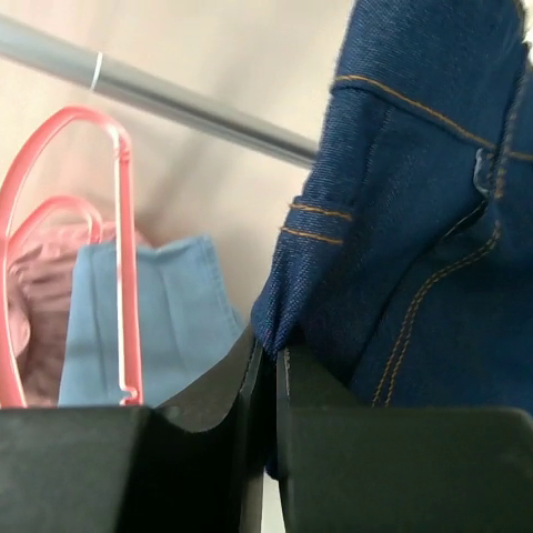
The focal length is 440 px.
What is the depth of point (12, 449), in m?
0.032
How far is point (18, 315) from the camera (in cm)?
49.6
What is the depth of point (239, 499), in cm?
6.2
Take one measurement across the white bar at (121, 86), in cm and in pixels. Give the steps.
Real size: about 2.1 cm
Edges: (116, 100), (129, 66)
Size in the image = sqrt((129 - 116)^2 + (100 - 66)^2) = 36 px
